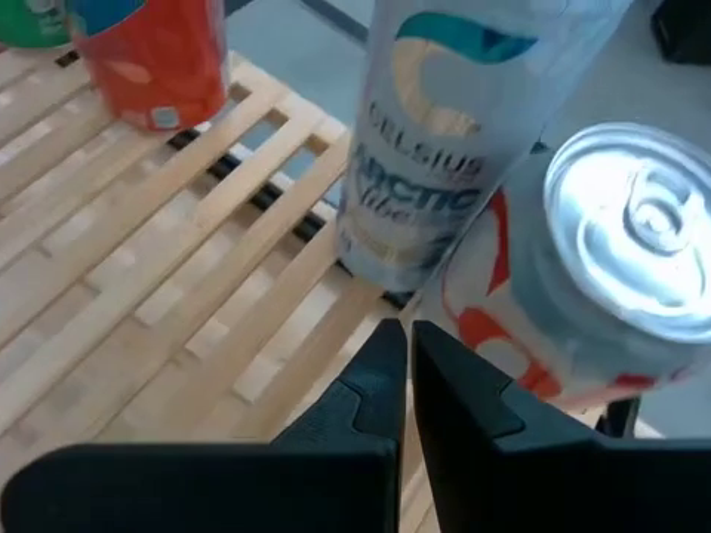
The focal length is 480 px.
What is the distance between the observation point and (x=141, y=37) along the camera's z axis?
0.19 metres

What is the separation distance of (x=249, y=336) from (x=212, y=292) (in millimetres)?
27

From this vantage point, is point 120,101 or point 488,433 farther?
point 120,101

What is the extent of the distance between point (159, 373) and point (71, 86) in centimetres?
16.0

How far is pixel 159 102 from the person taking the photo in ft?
0.72

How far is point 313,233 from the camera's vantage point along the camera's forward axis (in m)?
0.24

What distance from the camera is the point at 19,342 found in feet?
0.66

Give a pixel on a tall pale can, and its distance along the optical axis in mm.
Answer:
(456, 133), 122 mm

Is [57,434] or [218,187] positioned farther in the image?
[218,187]

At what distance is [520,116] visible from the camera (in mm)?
116

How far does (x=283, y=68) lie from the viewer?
164.1 centimetres

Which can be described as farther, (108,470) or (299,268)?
(299,268)

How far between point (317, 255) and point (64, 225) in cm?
11.7

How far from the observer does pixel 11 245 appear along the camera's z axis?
212 millimetres

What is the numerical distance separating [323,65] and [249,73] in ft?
4.99

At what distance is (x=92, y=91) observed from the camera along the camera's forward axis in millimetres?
259

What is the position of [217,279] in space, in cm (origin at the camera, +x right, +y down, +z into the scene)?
(-6.2, 0.6, 21.8)

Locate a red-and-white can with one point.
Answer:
(612, 282)

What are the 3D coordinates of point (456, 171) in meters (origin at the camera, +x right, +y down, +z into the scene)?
(0.029, -0.027, 0.136)
